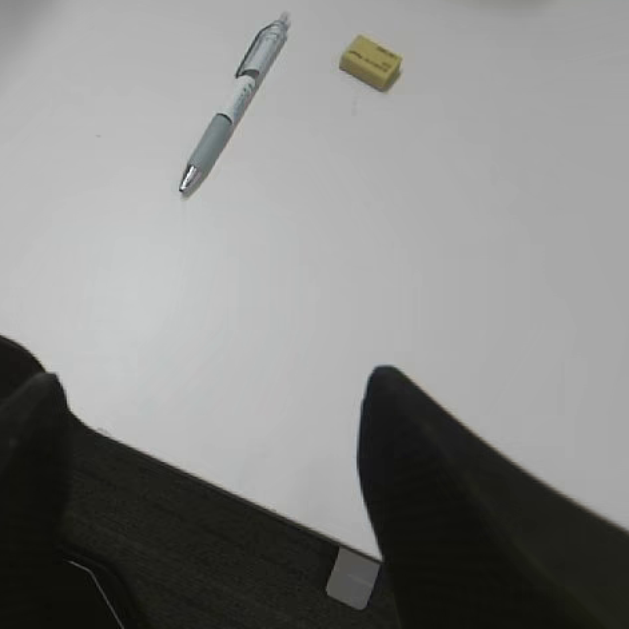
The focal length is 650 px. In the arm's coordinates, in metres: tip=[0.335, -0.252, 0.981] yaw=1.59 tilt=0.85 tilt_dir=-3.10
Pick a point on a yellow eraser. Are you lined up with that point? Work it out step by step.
Yellow eraser: pixel (366, 60)
Where the gripper would land if lowered straight down: (223, 559)
Error right in the picture ≈ 0.090 m
Error up in the picture ≈ 0.256 m
Picture right, in the arm's axes = (cos(yaw), sin(yaw)) = (cos(1.59), sin(1.59)) = (-0.019, 1.000)
Picture up, in the arm's axes = (-sin(yaw), cos(yaw)) = (-1.000, -0.019)
Move = error right · picture right + error up · picture up = 0.090 · (-0.019, 1.000) + 0.256 · (-1.000, -0.019) = (-0.258, 0.085) m
New position = tip + move = (0.335, -0.252) + (-0.258, 0.085) = (0.077, -0.167) m
Length of the move = √((-0.258)² + 0.085²) = 0.272 m
Lined up (within 0.02 m)? 0.272 ≥ 0.02, so no
